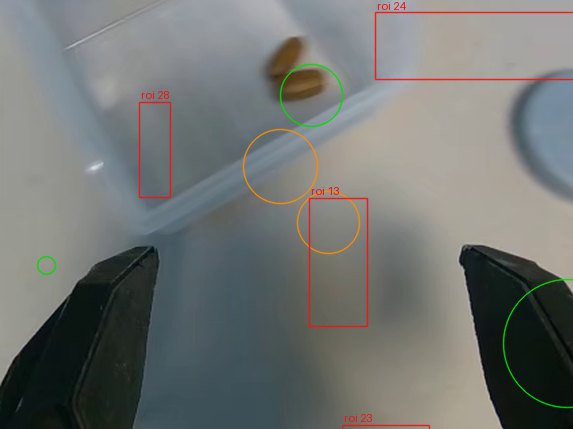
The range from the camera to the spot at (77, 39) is 206 mm.
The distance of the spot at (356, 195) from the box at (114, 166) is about 83 mm.
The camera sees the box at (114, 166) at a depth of 182 mm.
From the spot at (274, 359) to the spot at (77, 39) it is 145 mm.
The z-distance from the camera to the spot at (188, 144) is 185 mm.
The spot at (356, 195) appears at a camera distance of 175 mm.
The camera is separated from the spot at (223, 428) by 149 mm.
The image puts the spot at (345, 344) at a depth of 155 mm.
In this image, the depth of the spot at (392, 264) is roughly 165 mm.
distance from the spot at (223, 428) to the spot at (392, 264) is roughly 70 mm
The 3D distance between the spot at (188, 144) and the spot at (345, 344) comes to 87 mm.
